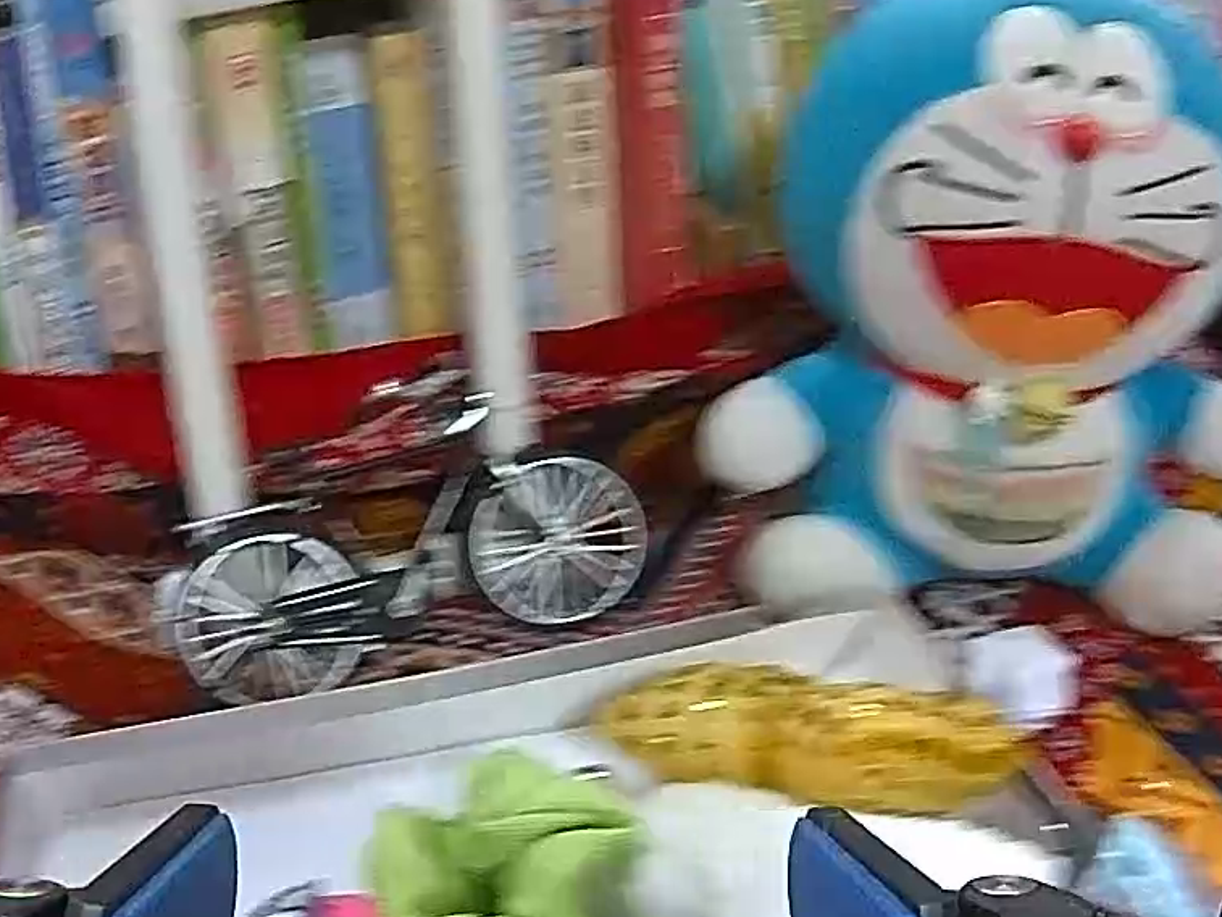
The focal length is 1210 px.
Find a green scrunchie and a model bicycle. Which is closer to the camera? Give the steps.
Green scrunchie: pixel (488, 898), depth: about 28.6 cm
Model bicycle: pixel (281, 606), depth: about 41.5 cm
Depths: 28.6 < 41.5
Answer: green scrunchie
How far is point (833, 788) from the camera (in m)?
0.305
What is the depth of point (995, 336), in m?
0.370
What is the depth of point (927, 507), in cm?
42.0
